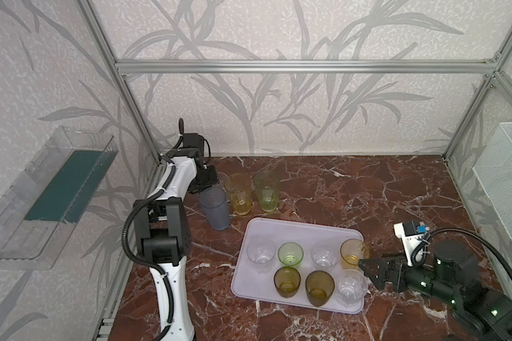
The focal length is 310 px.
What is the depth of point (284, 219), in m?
1.050
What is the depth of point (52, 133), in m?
0.742
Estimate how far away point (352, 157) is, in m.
1.241
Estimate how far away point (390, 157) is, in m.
1.247
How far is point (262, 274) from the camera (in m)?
0.920
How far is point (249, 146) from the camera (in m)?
1.259
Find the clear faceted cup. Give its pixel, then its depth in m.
(261, 253), 0.952 m
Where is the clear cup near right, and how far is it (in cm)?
(324, 256), 95.5 cm
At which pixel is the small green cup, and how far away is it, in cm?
(289, 253), 93.0 cm
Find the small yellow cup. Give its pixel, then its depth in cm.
(350, 254), 92.9 cm
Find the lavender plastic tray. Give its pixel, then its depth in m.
(289, 261), 0.938 m
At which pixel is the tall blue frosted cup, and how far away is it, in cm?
(216, 205), 91.5 cm
